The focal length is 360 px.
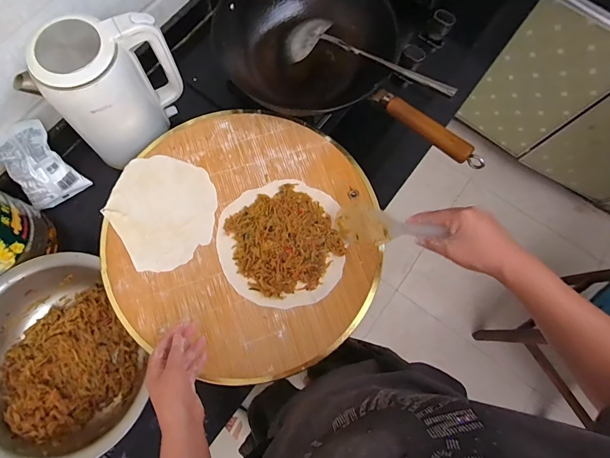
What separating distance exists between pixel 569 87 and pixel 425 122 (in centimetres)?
93.8

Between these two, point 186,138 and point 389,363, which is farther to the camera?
point 186,138

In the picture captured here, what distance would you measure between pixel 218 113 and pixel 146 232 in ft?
0.828

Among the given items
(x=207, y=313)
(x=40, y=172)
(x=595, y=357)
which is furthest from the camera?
(x=40, y=172)

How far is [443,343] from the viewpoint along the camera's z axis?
145.5 cm

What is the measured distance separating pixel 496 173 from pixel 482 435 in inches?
61.07

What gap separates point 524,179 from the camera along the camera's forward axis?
1.618 m

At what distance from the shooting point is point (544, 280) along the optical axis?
0.422 metres

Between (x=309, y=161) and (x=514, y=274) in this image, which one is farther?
(x=309, y=161)

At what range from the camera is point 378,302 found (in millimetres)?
1451

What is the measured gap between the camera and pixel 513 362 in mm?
1397

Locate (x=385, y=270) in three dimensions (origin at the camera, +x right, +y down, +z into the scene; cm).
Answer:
(31.3, 16.3, 145.6)

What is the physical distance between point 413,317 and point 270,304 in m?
1.052

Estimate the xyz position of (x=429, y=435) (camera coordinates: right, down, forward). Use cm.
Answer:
(9.9, 16.6, 29.9)

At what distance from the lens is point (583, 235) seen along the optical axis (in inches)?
65.55

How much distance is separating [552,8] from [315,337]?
45.84 inches

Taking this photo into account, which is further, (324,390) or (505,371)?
(505,371)

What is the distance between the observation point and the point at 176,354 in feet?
1.466

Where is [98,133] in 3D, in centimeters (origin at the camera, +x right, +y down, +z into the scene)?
(-36.4, -16.8, 59.9)

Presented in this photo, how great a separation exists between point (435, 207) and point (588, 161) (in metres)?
0.566

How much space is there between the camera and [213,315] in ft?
1.793

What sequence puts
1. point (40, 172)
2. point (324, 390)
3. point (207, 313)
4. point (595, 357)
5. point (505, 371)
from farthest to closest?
1. point (505, 371)
2. point (40, 172)
3. point (207, 313)
4. point (324, 390)
5. point (595, 357)

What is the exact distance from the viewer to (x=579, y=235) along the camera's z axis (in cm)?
166.6
